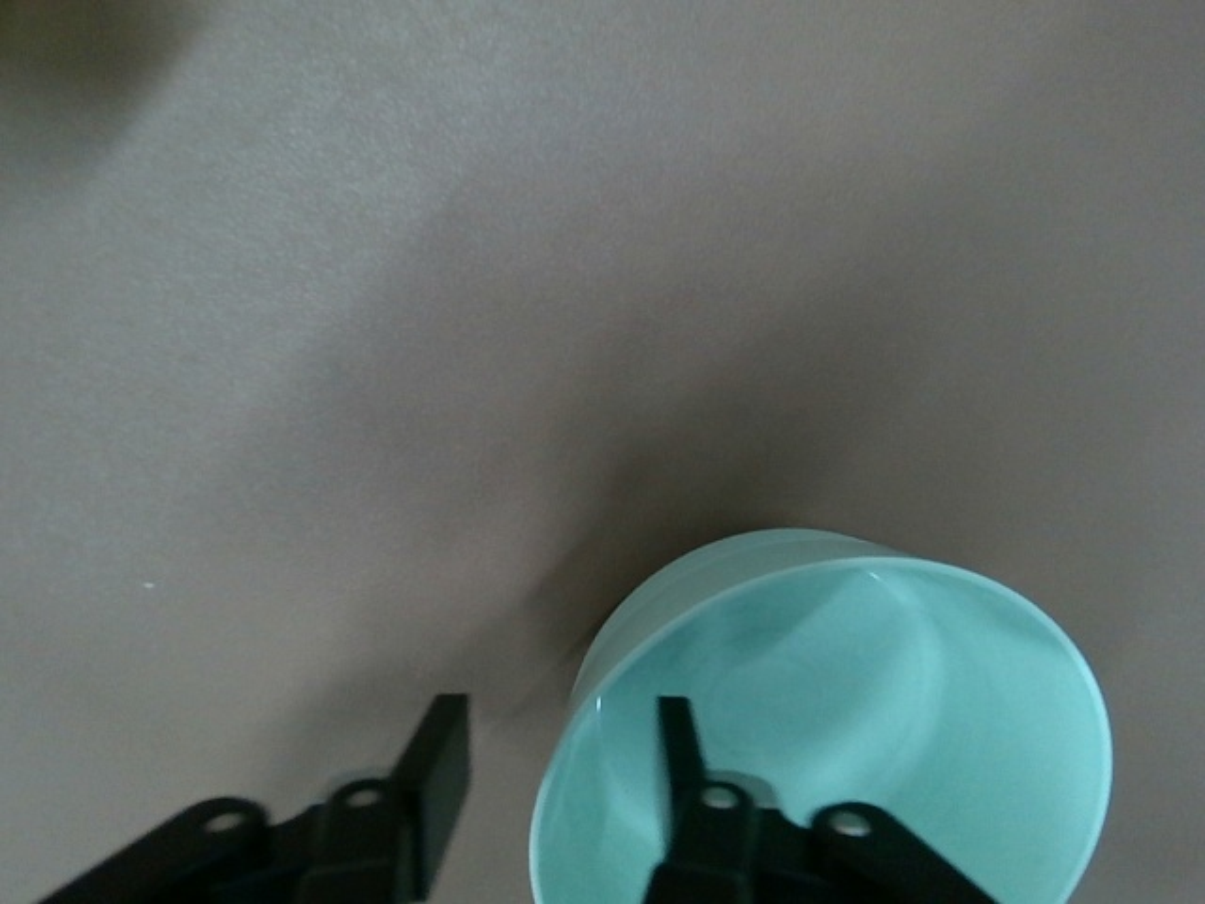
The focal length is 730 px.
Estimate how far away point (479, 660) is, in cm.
17.2
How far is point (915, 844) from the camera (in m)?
0.103
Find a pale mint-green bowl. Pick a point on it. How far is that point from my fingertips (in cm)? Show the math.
Where the fingertips would meet: pixel (562, 736), depth ≈ 16.4 cm
Pale mint-green bowl: pixel (851, 669), depth ≈ 18.5 cm
Forward = object depth - fingertip depth = 18.5 - 16.4 = 2.1 cm
Right of the fingertips ≈ 7.2 cm
Down from the fingertips ≈ -0.9 cm
Distance = √(forward² + right² + down²) = √(2.1² + 7.2² + (-0.9)²) = 7.6 cm
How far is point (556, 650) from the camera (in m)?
0.175
